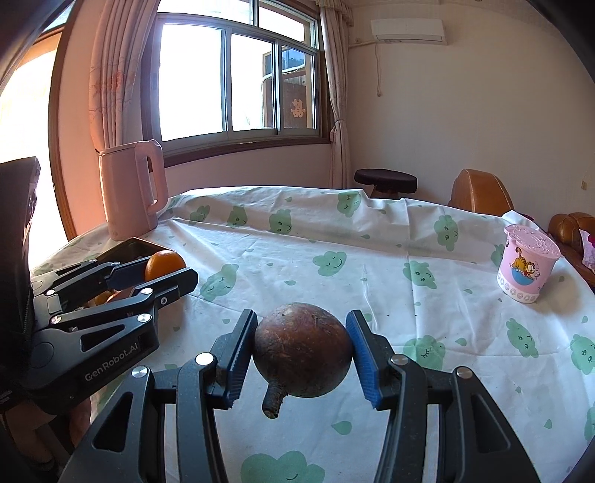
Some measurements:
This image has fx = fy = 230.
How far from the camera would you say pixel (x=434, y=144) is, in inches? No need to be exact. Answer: about 70 inches
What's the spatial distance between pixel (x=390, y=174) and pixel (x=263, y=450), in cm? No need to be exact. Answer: about 221 centimeters
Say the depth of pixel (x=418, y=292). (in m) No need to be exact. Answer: about 0.24 meters
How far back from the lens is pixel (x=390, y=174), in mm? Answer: about 1925 millimeters
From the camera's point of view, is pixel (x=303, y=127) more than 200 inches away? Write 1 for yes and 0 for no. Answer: 0
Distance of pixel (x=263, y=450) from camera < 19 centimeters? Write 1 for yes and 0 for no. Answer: 1
